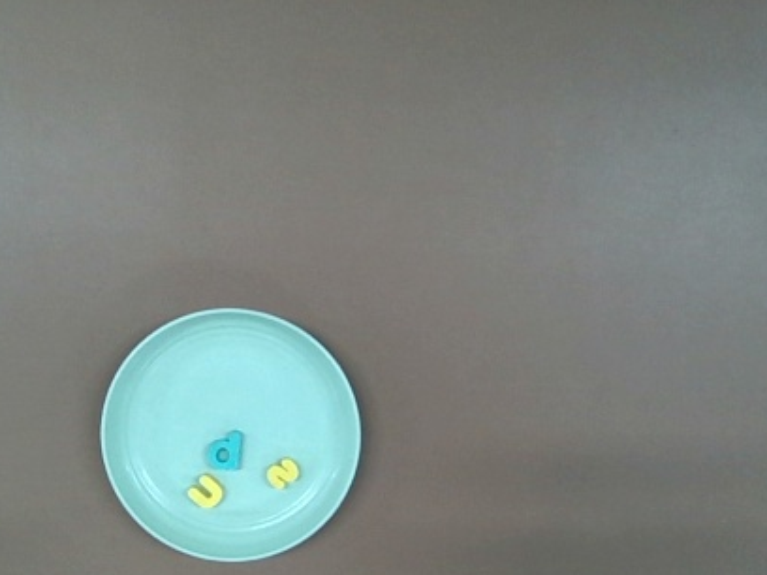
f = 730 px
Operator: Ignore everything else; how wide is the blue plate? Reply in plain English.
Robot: The breadth of the blue plate is about 198 mm.
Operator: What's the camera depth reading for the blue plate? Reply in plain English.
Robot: Measured from the camera, the blue plate is 570 mm away.
